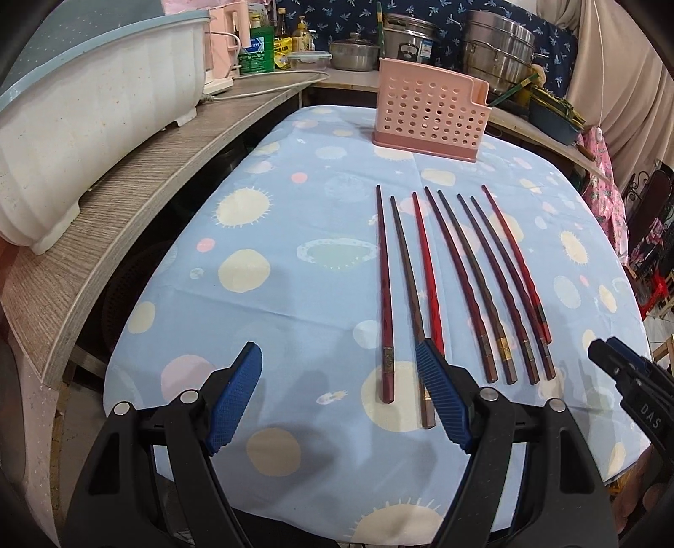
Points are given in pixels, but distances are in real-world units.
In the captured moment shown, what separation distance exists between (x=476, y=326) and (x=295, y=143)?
0.360 metres

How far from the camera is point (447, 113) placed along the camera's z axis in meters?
0.319

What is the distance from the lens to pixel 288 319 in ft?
0.641

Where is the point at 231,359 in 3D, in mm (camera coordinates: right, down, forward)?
(-79, 63, 172)

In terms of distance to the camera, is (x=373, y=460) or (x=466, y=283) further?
(x=466, y=283)

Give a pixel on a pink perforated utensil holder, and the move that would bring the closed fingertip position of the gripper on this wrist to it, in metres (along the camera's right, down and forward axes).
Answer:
(432, 112), offset (0.145, -0.281, 0.191)

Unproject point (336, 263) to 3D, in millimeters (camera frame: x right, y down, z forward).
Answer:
(-1, -9, 229)

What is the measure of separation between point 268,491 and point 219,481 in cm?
3.4

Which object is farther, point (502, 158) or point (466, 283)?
point (502, 158)

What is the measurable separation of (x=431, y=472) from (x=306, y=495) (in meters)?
0.083

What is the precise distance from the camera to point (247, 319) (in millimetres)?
193

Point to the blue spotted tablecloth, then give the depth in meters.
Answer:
(295,295), 0.208 meters

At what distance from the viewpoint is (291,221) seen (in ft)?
0.854

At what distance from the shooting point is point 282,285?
0.703 ft

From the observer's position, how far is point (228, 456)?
128 millimetres

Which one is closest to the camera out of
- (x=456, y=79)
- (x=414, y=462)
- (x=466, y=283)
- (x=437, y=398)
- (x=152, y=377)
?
(x=437, y=398)

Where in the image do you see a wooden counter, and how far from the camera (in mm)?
(127, 202), 183 mm

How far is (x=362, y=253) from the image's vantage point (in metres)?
0.237

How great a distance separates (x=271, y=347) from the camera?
0.591ft

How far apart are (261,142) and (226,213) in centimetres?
19.4
